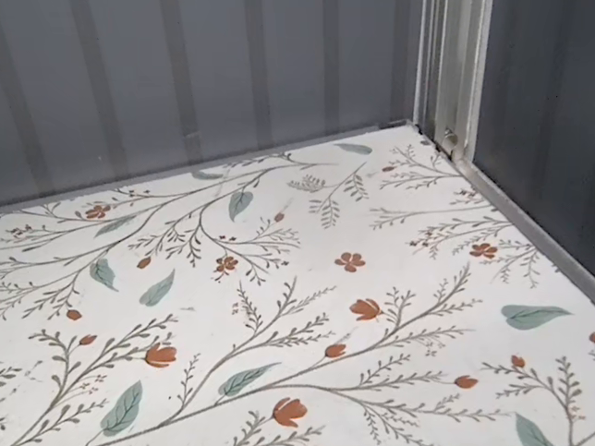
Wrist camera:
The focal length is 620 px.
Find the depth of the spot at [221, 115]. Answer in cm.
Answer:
49.0 cm
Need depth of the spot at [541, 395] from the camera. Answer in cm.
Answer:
26.4 cm
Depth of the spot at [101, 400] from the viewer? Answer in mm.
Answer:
277 mm
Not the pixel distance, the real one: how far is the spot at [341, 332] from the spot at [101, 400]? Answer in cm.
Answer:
11.8 cm
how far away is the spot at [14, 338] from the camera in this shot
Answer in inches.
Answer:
12.5 in
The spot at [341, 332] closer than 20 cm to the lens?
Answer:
no
